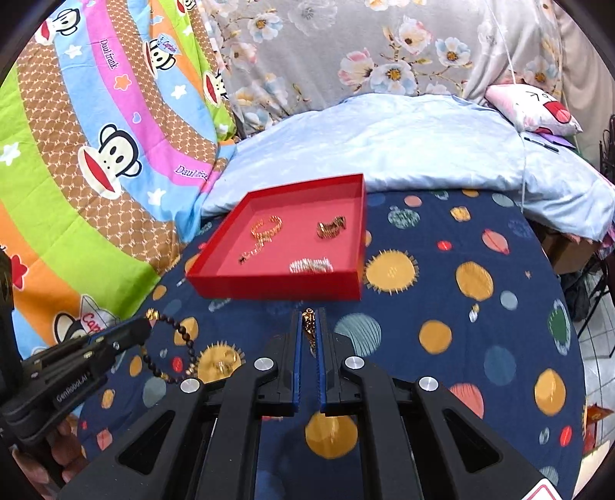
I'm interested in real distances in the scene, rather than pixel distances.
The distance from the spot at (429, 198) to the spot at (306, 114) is 893 millimeters.
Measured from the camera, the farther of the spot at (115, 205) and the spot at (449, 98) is the spot at (449, 98).
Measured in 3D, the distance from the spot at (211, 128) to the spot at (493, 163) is 881 millimeters.
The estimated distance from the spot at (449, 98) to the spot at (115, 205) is 1324 millimeters.
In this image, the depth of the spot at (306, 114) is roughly 1005 millimeters.
